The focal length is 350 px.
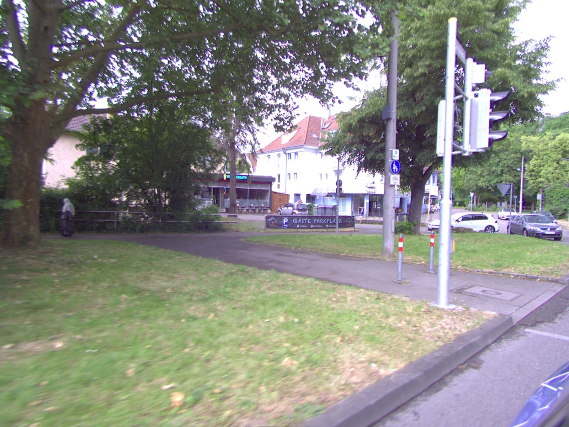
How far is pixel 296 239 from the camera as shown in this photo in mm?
14690

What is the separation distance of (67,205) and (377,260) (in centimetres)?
1232

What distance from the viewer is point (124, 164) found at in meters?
16.7

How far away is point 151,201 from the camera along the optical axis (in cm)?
1859

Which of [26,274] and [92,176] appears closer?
[26,274]

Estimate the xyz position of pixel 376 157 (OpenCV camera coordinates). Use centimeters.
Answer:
(494, -292, 1918)

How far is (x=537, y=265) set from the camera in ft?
29.7

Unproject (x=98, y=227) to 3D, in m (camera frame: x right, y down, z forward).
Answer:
(-9.42, 0.68, 17.49)

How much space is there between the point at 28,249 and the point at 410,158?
58.4 feet

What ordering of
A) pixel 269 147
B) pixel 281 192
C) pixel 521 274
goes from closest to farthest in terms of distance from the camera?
pixel 521 274
pixel 281 192
pixel 269 147

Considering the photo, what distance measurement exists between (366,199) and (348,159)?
22457 millimetres

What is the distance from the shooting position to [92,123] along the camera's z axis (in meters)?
16.9

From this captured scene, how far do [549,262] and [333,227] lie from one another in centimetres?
1454

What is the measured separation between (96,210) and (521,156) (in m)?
82.5

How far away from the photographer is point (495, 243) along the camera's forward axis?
45.9 ft

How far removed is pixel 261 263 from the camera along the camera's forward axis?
9.02m

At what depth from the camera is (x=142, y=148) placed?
16029 mm

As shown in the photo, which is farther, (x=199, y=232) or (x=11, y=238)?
(x=199, y=232)

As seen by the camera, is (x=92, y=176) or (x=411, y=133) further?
(x=411, y=133)

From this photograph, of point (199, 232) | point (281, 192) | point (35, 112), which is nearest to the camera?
point (35, 112)

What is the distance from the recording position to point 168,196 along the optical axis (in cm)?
1867

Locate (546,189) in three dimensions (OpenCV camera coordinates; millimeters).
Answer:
(35568, -3118, 49621)

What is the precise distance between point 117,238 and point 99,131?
6.22 meters
